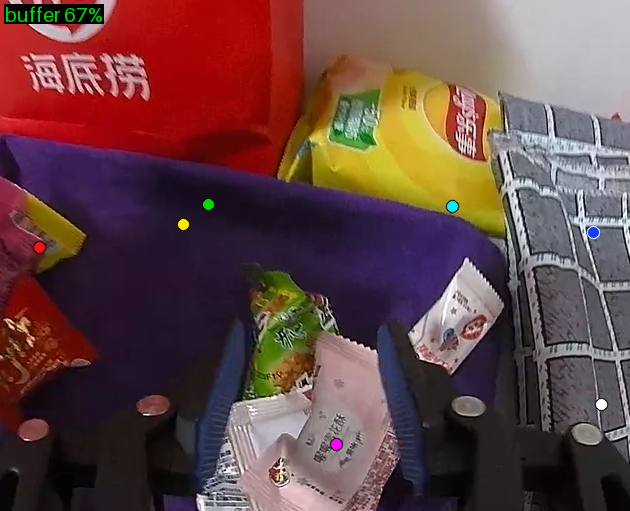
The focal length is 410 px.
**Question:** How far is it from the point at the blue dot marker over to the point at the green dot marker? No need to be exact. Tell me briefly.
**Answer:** Approximately 235 mm.

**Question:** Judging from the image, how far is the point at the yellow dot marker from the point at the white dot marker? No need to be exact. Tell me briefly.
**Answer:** Looks like 247 mm.

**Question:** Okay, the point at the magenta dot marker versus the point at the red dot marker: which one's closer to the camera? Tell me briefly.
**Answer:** The point at the magenta dot marker, by the look of it.

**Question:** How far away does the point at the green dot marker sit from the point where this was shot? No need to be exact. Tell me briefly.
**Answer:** Maybe 228 mm.

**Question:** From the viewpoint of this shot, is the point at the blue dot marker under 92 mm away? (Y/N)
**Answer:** N

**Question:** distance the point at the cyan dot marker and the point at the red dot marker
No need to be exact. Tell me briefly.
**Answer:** That's roughly 241 mm.

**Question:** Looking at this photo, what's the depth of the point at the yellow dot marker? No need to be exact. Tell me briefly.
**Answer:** The depth is 232 mm.

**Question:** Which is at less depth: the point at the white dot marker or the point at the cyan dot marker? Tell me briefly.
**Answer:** Going with the point at the white dot marker.

